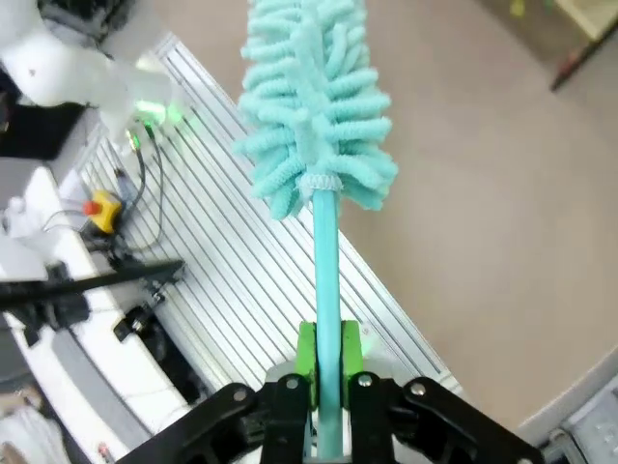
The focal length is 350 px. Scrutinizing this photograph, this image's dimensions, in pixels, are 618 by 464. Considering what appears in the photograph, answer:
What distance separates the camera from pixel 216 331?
0.746 meters

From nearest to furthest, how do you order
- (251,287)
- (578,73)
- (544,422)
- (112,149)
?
1. (578,73)
2. (251,287)
3. (112,149)
4. (544,422)

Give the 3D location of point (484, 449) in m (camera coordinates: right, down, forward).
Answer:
(0.046, 0.054, 0.071)

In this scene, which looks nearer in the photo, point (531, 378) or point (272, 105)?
point (272, 105)

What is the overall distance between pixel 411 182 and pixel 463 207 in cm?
8.1

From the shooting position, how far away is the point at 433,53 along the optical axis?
44.4 cm

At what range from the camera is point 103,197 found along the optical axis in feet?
2.466

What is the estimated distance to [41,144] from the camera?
5.291ft

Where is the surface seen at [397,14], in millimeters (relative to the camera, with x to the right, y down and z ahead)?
(137, -347, 450)

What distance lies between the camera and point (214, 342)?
75.0 cm

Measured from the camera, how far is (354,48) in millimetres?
134

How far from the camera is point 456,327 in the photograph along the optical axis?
18.62 inches

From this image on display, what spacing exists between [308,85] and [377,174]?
43 mm

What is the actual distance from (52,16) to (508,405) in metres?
2.530

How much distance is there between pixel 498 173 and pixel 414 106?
0.503 ft

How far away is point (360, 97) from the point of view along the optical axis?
13.2 centimetres

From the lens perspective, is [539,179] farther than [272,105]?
Yes

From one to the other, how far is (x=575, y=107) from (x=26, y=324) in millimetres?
1345

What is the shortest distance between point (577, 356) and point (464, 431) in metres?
0.529

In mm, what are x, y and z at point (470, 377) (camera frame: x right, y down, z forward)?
(251, 212, 471)

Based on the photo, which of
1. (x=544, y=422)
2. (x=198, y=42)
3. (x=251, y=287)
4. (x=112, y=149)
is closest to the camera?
(x=198, y=42)

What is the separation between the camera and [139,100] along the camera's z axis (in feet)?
2.118

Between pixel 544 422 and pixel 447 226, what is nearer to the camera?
pixel 447 226
